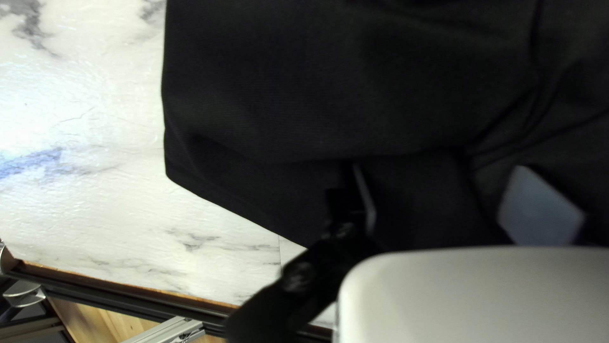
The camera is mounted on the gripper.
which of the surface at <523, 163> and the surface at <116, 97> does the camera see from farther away surface at <116, 97>
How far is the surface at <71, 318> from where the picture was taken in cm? 42.6
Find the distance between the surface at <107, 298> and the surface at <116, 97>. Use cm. 22.8
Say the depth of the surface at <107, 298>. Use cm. 33.9
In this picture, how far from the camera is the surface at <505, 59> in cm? 11.1
